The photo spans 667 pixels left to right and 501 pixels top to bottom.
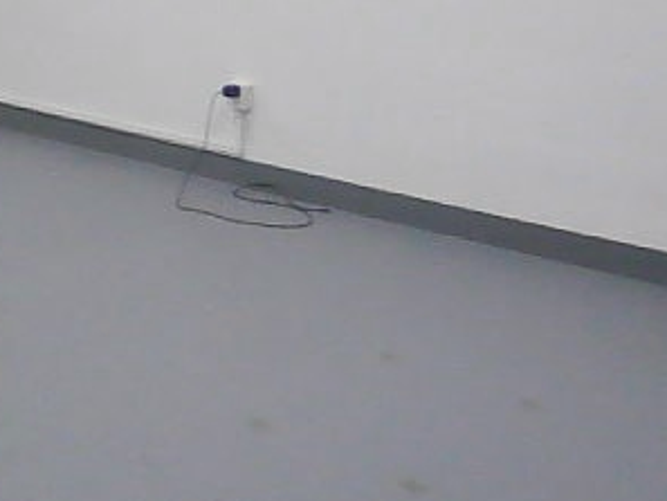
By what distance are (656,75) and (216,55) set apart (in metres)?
1.524

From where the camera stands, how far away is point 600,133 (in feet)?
10.348

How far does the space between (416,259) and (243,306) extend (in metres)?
0.648

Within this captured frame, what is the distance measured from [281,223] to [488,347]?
3.559ft

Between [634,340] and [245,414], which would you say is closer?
[245,414]

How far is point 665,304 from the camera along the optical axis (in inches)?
116.47

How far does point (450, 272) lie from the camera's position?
3.110m

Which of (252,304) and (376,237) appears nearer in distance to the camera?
(252,304)

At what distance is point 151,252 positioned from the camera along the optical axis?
313.4 cm

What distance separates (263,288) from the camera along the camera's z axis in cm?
290.3

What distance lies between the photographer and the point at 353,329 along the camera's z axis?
2.663 m

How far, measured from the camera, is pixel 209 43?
12.669 ft

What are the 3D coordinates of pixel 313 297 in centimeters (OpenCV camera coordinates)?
(-5.3, 12.3, 285.1)

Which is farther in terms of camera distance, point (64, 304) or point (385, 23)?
point (385, 23)

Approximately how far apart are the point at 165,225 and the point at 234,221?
0.219 m

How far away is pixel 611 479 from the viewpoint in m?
2.015

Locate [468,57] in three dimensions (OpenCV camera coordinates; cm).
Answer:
(39.8, -57.0, 333.4)
